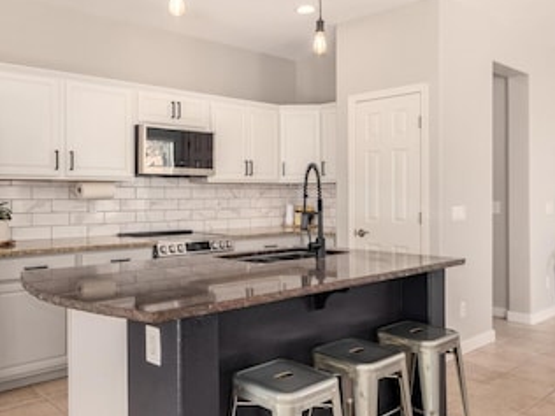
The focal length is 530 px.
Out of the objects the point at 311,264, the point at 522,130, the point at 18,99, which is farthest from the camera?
the point at 522,130

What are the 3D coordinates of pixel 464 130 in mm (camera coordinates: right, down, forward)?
(1474, -627, 4439)

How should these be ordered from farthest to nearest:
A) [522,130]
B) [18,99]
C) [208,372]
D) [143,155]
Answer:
[522,130]
[143,155]
[18,99]
[208,372]

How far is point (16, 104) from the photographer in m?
3.61

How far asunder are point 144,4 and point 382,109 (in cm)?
212

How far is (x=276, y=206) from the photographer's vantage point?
5.96 meters

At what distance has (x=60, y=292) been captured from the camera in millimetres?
1747

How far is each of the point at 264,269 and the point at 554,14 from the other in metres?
3.96

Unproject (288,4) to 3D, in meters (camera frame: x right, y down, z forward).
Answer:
(0.08, -1.67, 4.33)

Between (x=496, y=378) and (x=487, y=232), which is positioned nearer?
(x=496, y=378)

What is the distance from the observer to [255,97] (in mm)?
5767

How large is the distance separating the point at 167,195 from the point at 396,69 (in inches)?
90.0

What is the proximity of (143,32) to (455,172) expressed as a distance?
9.74 feet

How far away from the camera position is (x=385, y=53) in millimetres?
4498

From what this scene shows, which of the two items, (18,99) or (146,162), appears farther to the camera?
(146,162)

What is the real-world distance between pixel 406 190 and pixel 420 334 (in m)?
1.93

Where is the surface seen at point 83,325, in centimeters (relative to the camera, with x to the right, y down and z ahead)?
(-84, 51, 224)

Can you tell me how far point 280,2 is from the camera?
4.29 metres

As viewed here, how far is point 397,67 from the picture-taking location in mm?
4408

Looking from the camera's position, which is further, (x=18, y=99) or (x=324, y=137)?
(x=324, y=137)

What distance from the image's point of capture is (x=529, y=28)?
5.19 metres

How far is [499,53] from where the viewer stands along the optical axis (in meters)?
4.92

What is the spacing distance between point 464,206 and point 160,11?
117 inches
